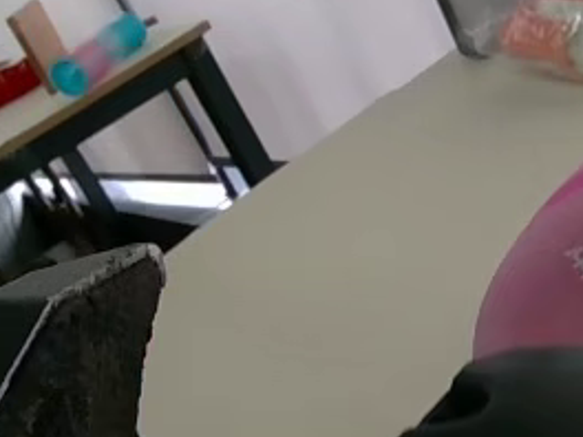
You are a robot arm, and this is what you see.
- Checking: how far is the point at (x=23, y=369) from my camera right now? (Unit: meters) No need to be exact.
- About 0.07 meters.
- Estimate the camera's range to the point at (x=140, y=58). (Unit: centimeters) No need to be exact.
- About 149 centimeters from the camera.
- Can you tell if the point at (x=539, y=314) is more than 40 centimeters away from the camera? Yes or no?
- No.
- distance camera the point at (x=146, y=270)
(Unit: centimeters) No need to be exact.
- It's about 10 centimeters away.
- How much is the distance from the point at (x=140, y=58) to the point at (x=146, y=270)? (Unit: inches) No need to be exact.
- Straight line: 57 inches.
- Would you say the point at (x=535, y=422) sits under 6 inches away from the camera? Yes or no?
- Yes.
